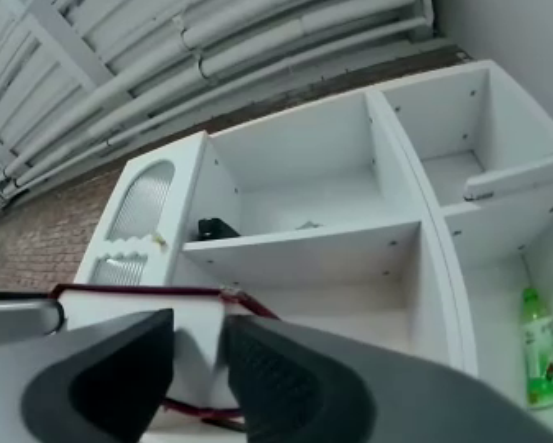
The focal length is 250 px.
pixel of the shelf - <310, 243>
camera range to the point at <181, 250> - 429 mm.
depth of the point at <223, 102> - 1214 mm.
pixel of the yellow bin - Can't see any yellow bin.
